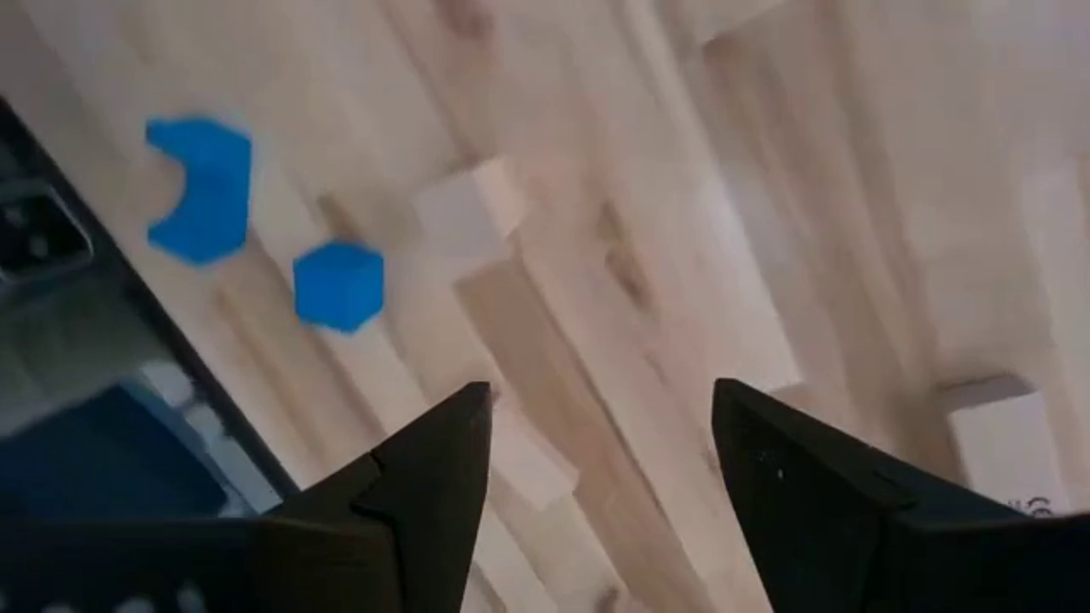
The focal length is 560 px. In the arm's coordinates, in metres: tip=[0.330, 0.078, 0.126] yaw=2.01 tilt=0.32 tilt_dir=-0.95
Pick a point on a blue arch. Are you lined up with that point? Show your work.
Blue arch: pixel (201, 189)
Where the gripper would land: (684, 226)
Error right in the picture ≈ -0.227 m
Error up in the picture ≈ 0.005 m
Picture right, in the arm's axes = (cos(yaw), sin(yaw)) = (cos(2.01), sin(2.01)) = (-0.425, 0.905)
Picture up, in the arm's axes = (-sin(yaw), cos(yaw)) = (-0.905, -0.425)
Move = error right * picture right + error up * picture up = -0.227 * (-0.425, 0.905) + 0.005 * (-0.905, -0.425) = (0.092, -0.208) m
Goal = tip + move = (0.330, 0.078) + (0.092, -0.208) = (0.422, -0.130) m
Distance to move = sqrt(0.092^2 + (-0.208)^2) = 0.227 m
Lined up (within 0.02 m)? 0.227 >= 0.02, so no
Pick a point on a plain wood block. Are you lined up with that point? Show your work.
Plain wood block: pixel (469, 210)
Where the gripper would land: (684, 226)
Error right in the picture ≈ -0.079 m
Error up in the picture ≈ 0.009 m
Picture right, in the arm's axes = (cos(yaw), sin(yaw)) = (cos(2.01), sin(2.01)) = (-0.425, 0.905)
Picture up, in the arm's axes = (-sin(yaw), cos(yaw)) = (-0.905, -0.425)
Move = error right * picture right + error up * picture up = -0.079 * (-0.425, 0.905) + 0.009 * (-0.905, -0.425) = (0.025, -0.075) m
Goal = tip + move = (0.330, 0.078) + (0.025, -0.075) = (0.355, 0.003) m
Distance to move = sqrt(0.025^2 + (-0.075)^2) = 0.079 m
Lined up (within 0.02 m)? 0.079 >= 0.02, so no
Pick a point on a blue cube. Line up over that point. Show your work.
Blue cube: pixel (338, 283)
Where the gripper would land: (684, 226)
Error right in the picture ≈ -0.146 m
Error up in the picture ≈ -0.029 m
Picture right, in the arm's axes = (cos(yaw), sin(yaw)) = (cos(2.01), sin(2.01)) = (-0.425, 0.905)
Picture up, in the arm's axes = (-sin(yaw), cos(yaw)) = (-0.905, -0.425)
Move = error right * picture right + error up * picture up = -0.146 * (-0.425, 0.905) + (-0.029) * (-0.905, -0.425) = (0.088, -0.120) m
Goal = tip + move = (0.330, 0.078) + (0.088, -0.120) = (0.418, -0.042) m
Distance to move = sqrt(0.088^2 + (-0.120)^2) = 0.149 m
Already lined up (within 0.02 m)? 0.149 >= 0.02, so no
